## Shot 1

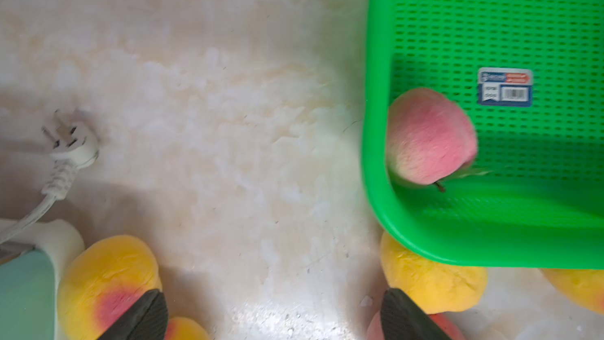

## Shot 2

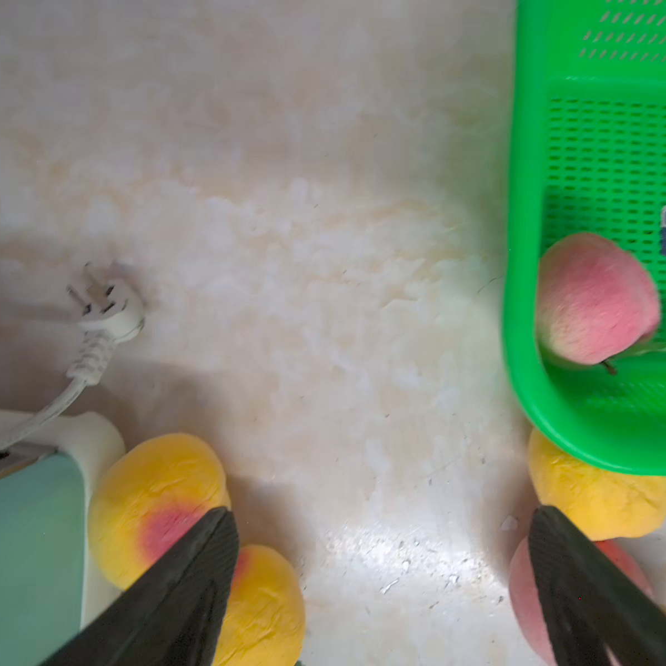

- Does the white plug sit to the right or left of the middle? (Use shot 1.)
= left
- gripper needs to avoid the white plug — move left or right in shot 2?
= right
